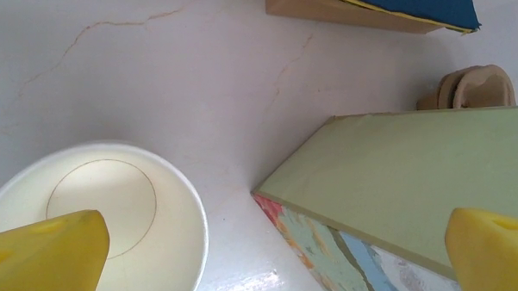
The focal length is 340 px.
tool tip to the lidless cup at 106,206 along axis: 92 millimetres.
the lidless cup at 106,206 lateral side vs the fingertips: Left.
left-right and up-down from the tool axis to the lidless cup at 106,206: Left: 105 millimetres and down: 79 millimetres.
